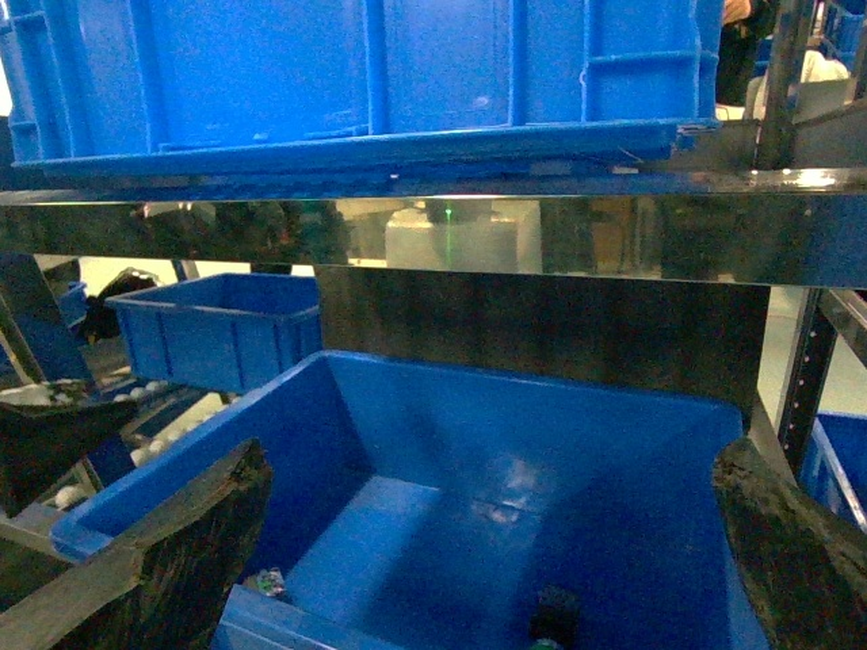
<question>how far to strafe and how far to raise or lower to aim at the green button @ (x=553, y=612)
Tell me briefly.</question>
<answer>Shift 8.2 cm to the right and 36.3 cm down.</answer>
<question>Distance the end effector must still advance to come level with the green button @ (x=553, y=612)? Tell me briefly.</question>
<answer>Looks like 19.9 cm.</answer>
